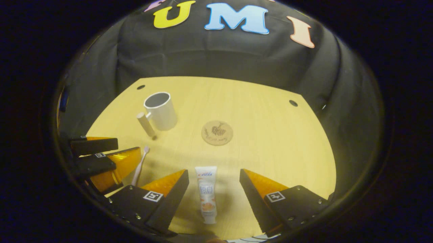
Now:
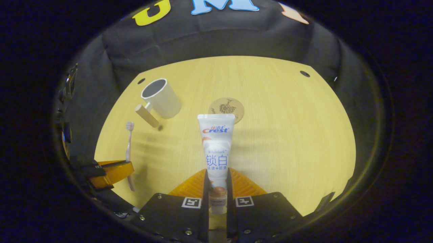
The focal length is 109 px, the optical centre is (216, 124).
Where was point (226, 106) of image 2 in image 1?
[218, 128]
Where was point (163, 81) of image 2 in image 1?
[166, 95]
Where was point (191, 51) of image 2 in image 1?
[194, 69]
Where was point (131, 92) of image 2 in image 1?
[128, 96]
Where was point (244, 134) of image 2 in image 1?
[231, 154]
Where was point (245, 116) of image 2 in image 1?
[233, 140]
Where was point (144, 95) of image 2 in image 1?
[146, 104]
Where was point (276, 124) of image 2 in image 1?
[259, 147]
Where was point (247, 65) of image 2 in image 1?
[241, 91]
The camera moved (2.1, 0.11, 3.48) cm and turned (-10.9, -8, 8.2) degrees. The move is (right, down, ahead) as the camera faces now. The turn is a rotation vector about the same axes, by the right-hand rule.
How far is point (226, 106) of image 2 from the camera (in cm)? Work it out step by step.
Same point in image 1: (218, 128)
Lens distortion: small
Without the rotation = (218, 128) rotated by (10.9, 8, -8.2) degrees = (233, 106)
Parallax in x = 233 - 226 = 7 px, too small to triangulate
Depth ≈ 29.2 cm
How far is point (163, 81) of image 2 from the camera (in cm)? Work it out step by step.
Same point in image 1: (166, 95)
Lens distortion: too large to triangulate
Depth ≈ 24.0 cm
